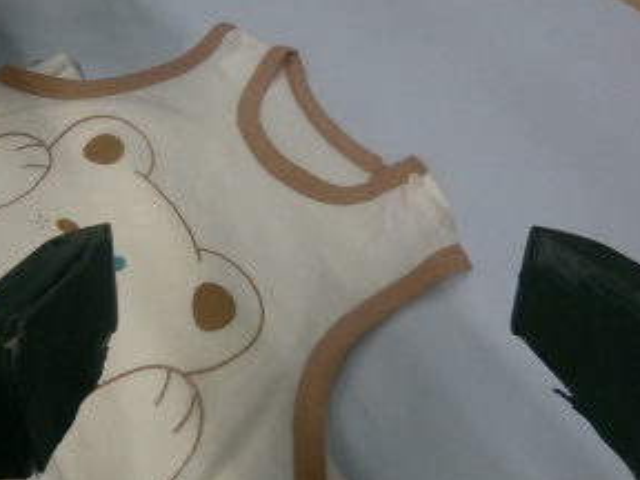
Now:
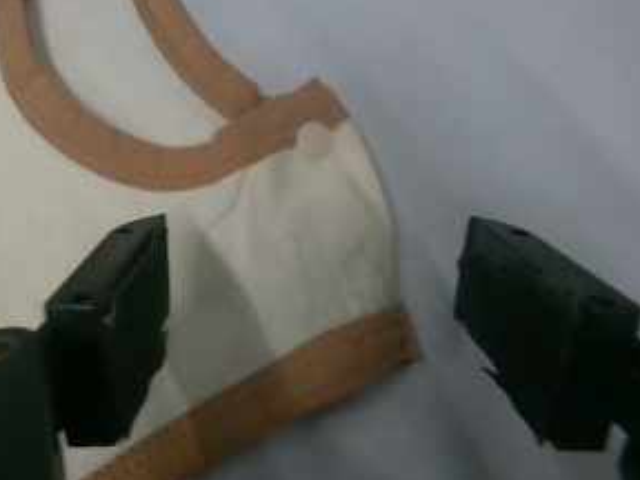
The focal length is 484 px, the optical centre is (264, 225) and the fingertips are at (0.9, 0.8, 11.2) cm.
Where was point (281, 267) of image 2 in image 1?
[411, 230]
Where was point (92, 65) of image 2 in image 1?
[296, 150]
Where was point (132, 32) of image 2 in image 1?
[312, 135]
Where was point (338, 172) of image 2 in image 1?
[426, 193]
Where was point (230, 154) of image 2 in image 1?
[378, 188]
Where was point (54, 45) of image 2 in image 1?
[273, 140]
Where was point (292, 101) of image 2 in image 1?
[403, 164]
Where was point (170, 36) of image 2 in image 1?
[333, 138]
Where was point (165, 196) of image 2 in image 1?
[349, 207]
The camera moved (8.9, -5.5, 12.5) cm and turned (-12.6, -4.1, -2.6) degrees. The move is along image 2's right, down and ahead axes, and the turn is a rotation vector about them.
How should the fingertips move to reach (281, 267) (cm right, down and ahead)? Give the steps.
Match in image 1: (411, 230)
Lens distortion: small
Corrected for the turn = (411, 230) rotated by (12.6, 4.1, 2.6) degrees = (456, 129)
Parallax in x = 456 − 281 = 175 px
Pixels from centre = 456 − 264 = 192 px
Depth = (focal length × move right − pixels from centre × move ahead) ÷ parallax = (484 × 8.9 − 192 × 12.5) ÷ 175 = (4307.6 − 2400) ÷ 175 = 1907.6 ÷ 175 = 10.9 cm
Right of the camera = (x − centre x) × depth ÷ focal length = (281 − 264) × 10.9 ÷ 484 = 0.4 cm
Down from the camera = (y − centre y) × depth ÷ focal length = (267 − 225) × 10.9 ÷ 484 = 0.9 cm
From the fingertips = (right, down, depth) − fingertips = (0.4, 0.9, 10.9) − (0.9, 0.8, 11.2) = (-0.5, 0.1, -0.3) cm
If I closed now, would that point be between the fingertips? yes
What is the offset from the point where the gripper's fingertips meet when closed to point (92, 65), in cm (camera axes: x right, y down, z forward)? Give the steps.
Match in image 1: (296, 150)
Lens distortion: small
Corrected for the turn = (296, 150) rotated by (12.6, 4.1, 2.6) degrees = (340, 37)
Parallax in x = 340 − 92 = 248 px
Pixels from centre = 340 − 264 = 76 px
Depth = (focal length × move right − pixels from centre × move ahead) ÷ parallax = (484 × 8.9 − 76 × 12.5) ÷ 248 = (4307.6 − 950) ÷ 248 = 3357.6 ÷ 248 = 13.5 cm
Right of the camera = (x − centre x) × depth ÷ focal length = (92 − 264) × 13.5 ÷ 484 = -4.8 cm
Down from the camera = (y − centre y) × depth ÷ focal length = (65 − 225) × 13.5 ÷ 484 = -4.5 cm
From the fingertips = (right, down, depth) − fingertips = (-4.8, -4.5, 13.5) − (0.9, 0.8, 11.2) = (-5.7, -5.3, 2.3) cm
If I closed now, would that point be between the fingertips? no
